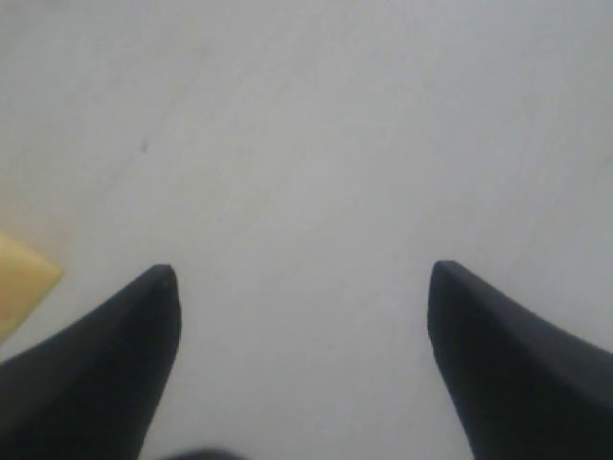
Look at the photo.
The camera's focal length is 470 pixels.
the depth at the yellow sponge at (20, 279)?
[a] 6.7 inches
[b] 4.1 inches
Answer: a
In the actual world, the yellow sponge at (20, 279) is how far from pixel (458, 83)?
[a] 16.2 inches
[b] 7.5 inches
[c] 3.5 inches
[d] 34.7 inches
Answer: b
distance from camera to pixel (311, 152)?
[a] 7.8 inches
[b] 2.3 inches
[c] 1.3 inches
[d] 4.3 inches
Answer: a
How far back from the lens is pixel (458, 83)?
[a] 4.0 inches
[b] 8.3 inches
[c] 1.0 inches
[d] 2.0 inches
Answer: b
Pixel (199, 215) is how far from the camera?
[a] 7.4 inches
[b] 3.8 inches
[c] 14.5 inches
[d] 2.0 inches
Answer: a
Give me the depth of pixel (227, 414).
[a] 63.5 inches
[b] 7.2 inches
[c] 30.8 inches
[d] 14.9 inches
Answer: b
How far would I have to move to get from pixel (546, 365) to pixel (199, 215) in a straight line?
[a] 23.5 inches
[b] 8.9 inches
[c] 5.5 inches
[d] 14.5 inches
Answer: c
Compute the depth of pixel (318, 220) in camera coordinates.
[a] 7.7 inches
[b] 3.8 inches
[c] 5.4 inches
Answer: a
